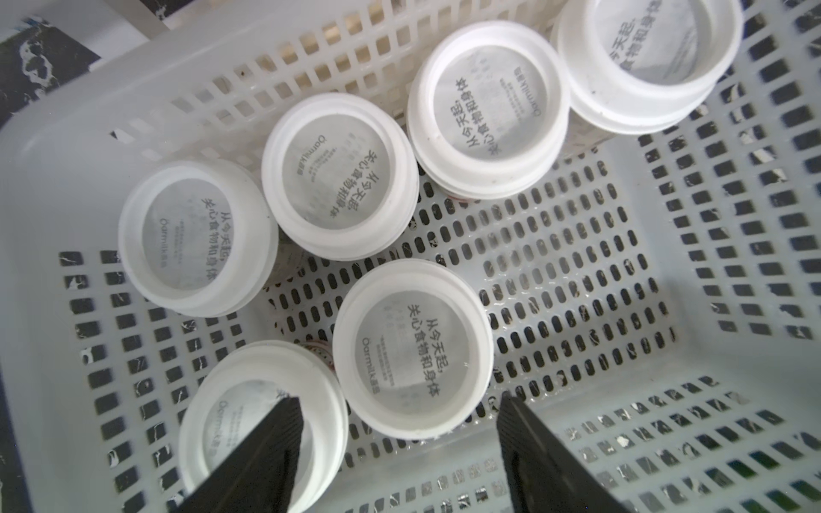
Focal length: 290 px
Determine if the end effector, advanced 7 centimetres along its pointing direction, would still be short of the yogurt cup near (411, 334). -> no
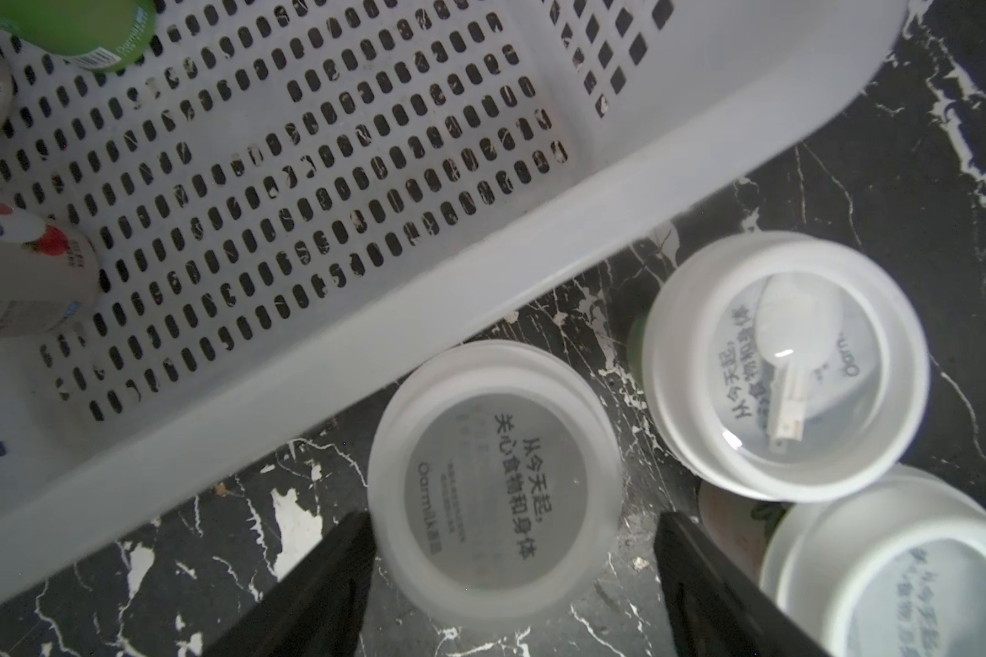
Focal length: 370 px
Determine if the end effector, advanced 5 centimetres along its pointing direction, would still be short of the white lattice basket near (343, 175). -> yes
